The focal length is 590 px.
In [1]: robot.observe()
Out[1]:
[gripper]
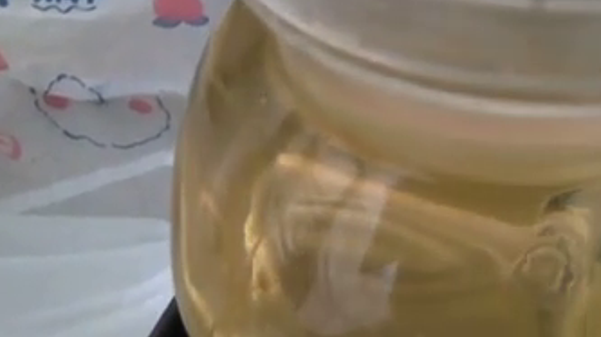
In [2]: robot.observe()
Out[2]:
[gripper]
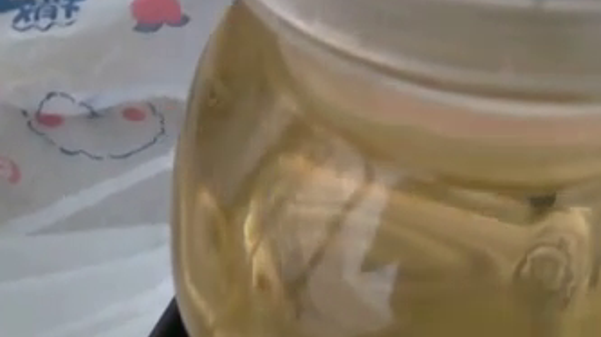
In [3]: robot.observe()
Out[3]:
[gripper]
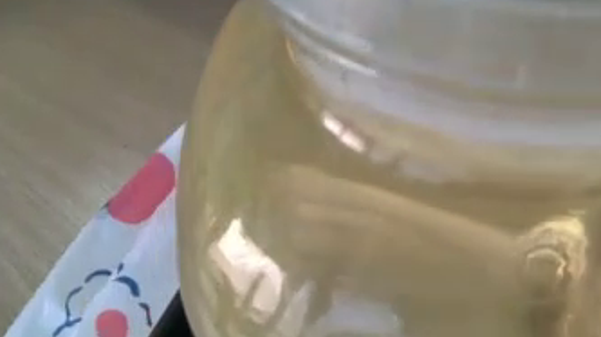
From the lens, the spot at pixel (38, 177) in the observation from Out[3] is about 43.5 centimetres away.
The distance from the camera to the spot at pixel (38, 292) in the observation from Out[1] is 23.8 centimetres.
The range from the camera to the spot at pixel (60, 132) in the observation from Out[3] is 46.6 centimetres.
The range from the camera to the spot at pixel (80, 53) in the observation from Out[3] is 53.5 centimetres.
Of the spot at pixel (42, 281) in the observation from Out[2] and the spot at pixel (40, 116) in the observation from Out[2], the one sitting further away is the spot at pixel (40, 116) in the observation from Out[2].
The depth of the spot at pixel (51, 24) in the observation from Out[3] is 57.6 centimetres.
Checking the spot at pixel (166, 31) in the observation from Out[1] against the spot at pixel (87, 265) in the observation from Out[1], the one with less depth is the spot at pixel (87, 265) in the observation from Out[1].
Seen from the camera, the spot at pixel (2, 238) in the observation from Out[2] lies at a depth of 26.7 centimetres.
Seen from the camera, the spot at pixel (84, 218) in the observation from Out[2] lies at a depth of 29.4 centimetres.
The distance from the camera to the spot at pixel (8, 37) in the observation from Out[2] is 30.8 centimetres.
